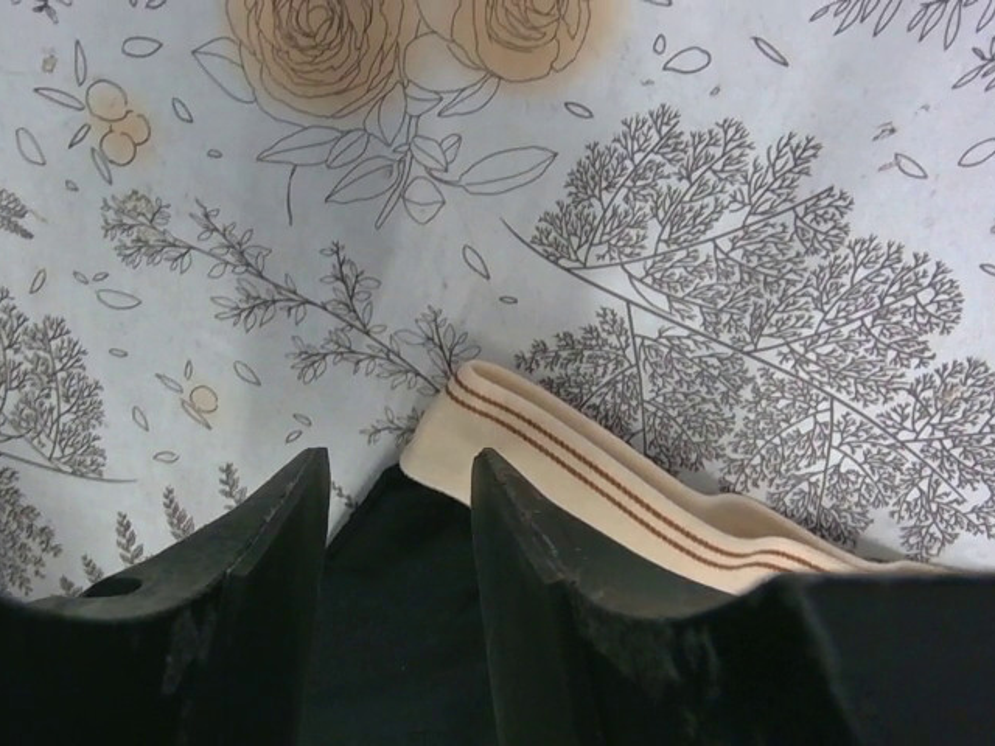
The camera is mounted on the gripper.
how far is the black cloth located at x=397, y=679 away from the gripper tips
[meters] 0.081 m
